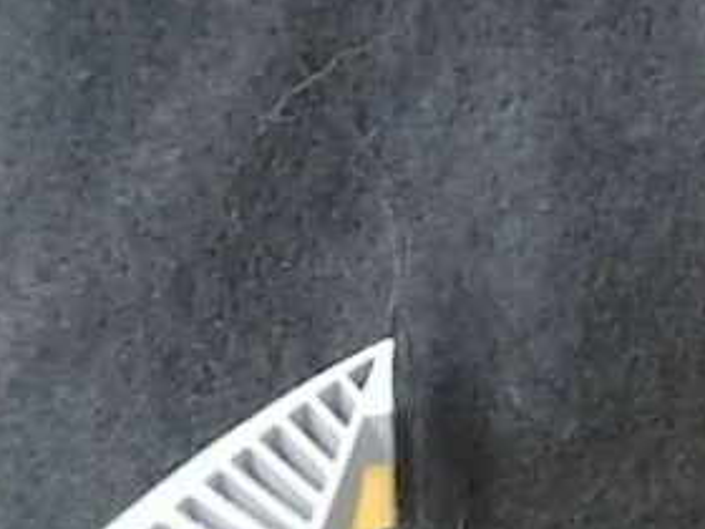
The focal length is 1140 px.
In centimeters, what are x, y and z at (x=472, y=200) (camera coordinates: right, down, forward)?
(1.4, -0.7, 13.2)

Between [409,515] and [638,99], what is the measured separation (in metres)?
0.055

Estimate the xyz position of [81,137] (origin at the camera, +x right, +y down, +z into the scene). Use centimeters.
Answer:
(-3.2, -1.5, 13.9)

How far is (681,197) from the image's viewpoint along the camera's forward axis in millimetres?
127

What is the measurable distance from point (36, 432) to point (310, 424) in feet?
0.145

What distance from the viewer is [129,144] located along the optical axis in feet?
0.454

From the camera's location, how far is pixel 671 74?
0.126m

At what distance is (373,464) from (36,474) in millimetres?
51

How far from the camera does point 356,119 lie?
133mm

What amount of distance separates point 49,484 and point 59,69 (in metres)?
0.050

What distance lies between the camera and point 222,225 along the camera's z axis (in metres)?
0.137

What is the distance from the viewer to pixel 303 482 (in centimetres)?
10.6

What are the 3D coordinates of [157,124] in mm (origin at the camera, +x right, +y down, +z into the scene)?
(-23, -17, 137)

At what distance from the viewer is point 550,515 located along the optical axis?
13.3 centimetres

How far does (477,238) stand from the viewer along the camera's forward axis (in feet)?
0.433

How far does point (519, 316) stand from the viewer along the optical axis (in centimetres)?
13.2

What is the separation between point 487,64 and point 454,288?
0.026 m

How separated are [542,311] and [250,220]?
1.41 inches
